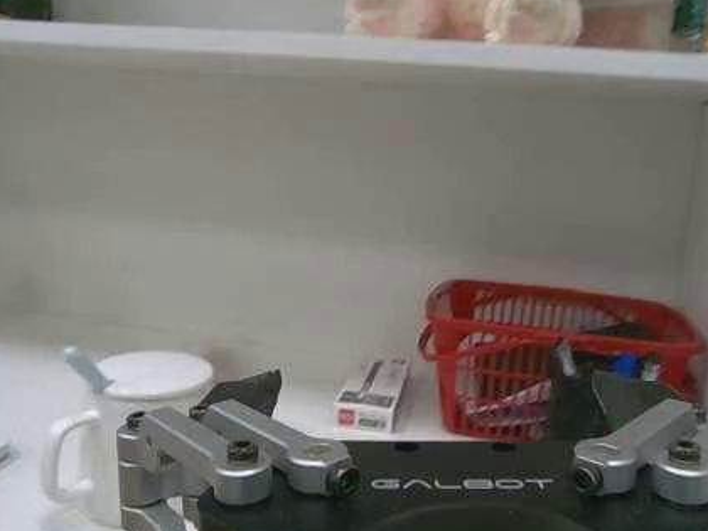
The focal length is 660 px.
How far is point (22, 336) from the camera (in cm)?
79.2
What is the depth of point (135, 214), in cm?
83.9
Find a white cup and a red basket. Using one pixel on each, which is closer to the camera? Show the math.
White cup: at (150, 380), depth ≈ 45.3 cm
Red basket: at (491, 336), depth ≈ 58.8 cm
Comparison: 45.3 < 58.8
Closer to the camera: white cup
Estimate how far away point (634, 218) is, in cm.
71.9
